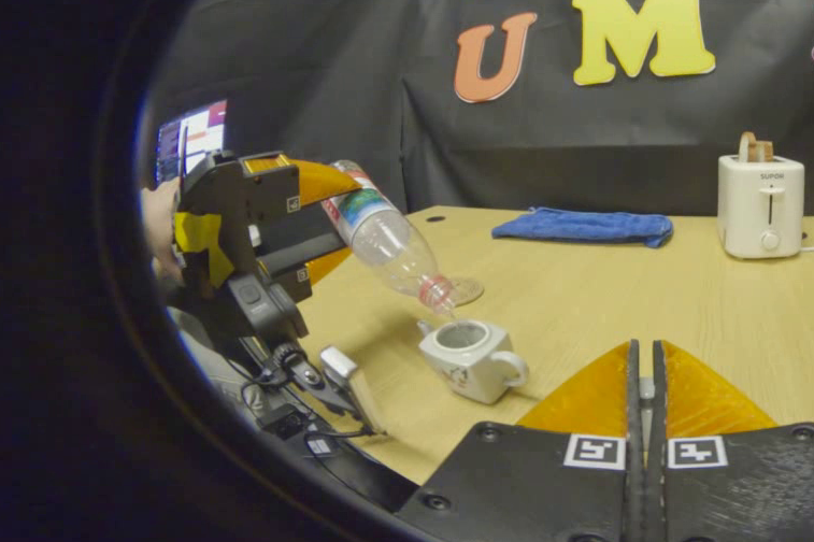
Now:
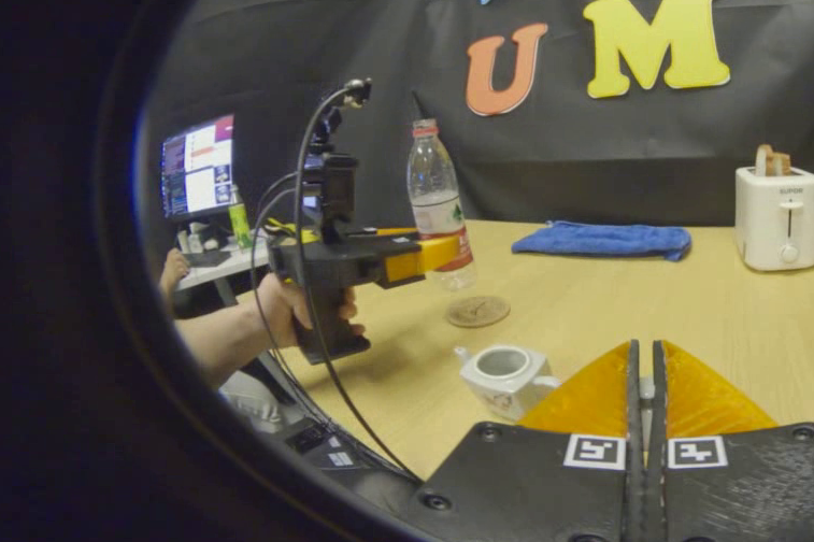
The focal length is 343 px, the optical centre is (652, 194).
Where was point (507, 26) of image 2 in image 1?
[497, 15]
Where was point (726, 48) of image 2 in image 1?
[712, 38]
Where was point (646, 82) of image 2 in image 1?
[632, 70]
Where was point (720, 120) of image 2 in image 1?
[705, 109]
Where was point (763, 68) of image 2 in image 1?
[749, 57]
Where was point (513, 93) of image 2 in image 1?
[500, 80]
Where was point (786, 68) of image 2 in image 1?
[772, 58]
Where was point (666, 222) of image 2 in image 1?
[648, 209]
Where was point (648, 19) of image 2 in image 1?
[636, 9]
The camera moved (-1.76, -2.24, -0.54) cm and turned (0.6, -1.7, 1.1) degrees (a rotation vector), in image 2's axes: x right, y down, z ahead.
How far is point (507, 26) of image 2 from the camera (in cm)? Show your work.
Same point in image 1: (497, 15)
Lens distortion: too large to triangulate
Depth by eye ≈ 91.2 cm
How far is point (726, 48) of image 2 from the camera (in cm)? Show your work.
Same point in image 1: (712, 38)
Lens distortion: too large to triangulate
Depth by eye ≈ 67.9 cm
